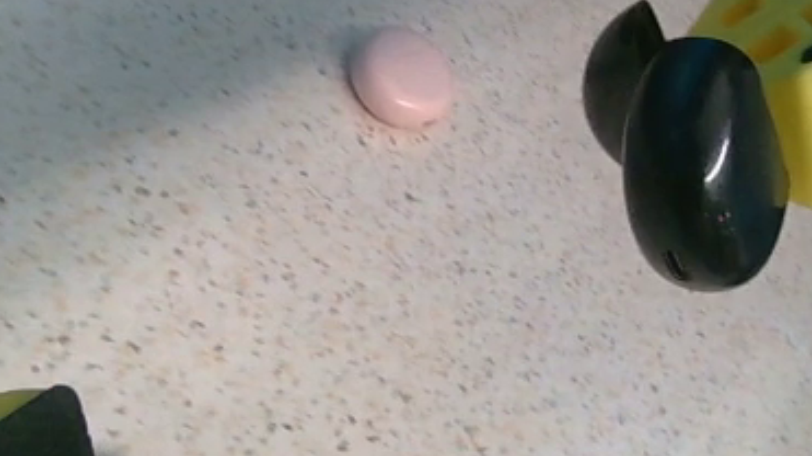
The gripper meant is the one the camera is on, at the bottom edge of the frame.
Would a move to the left bring the gripper in line with the pale pink oval case at pixel (401, 73)? -> Yes.
Give me the range from the camera to the pale pink oval case at pixel (401, 73). Tell me briefly. -> About 37.6 centimeters from the camera.
